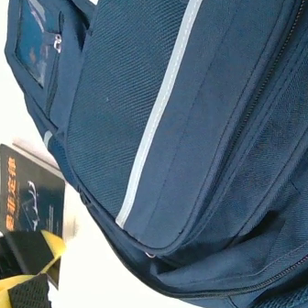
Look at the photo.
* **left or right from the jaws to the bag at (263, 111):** Right.
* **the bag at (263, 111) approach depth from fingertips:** 10.3cm.
